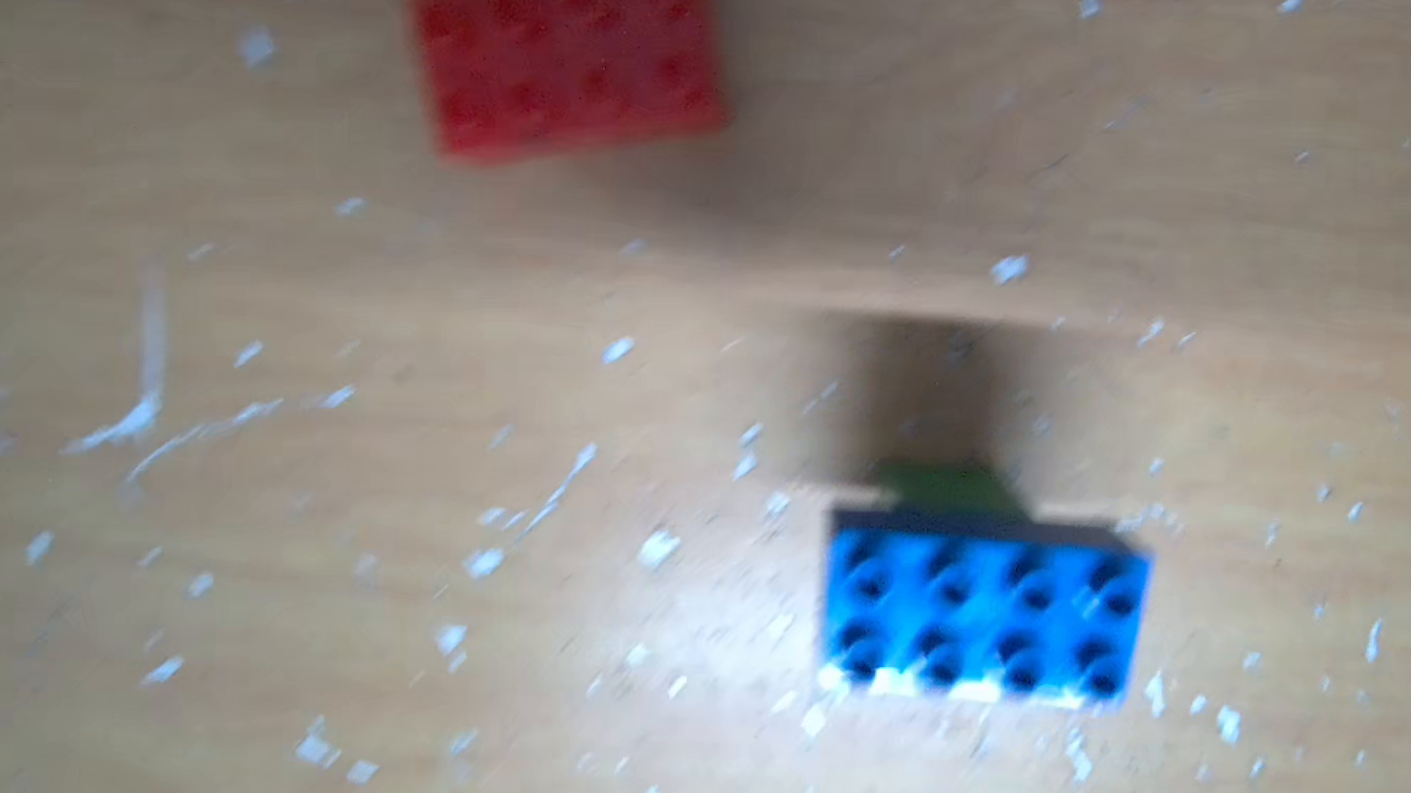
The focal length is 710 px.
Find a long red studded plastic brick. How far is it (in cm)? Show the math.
Location: (567, 57)
Endpoints: (429, 82), (712, 34)
Size in pixels = sqrt((712 - 429)^2 + (82 - 34)^2) = 287 px
Actual size: about 6.1 cm
Distance = focal length * actual size / size in pixels = 710 * 6.1 / 287 = 15.1 cm
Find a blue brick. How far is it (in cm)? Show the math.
Location: (980, 608)
Endpoints: (826, 595), (1138, 621)
Size in pixels = sqrt((1138 - 826)^2 + (621 - 595)^2) = 313 px
Actual size: about 5.8 cm
Distance = focal length * actual size / size in pixels = 710 * 5.8 / 313 = 13.2 cm
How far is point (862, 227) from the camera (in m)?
0.173
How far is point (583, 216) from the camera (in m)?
0.173
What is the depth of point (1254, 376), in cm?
18.1
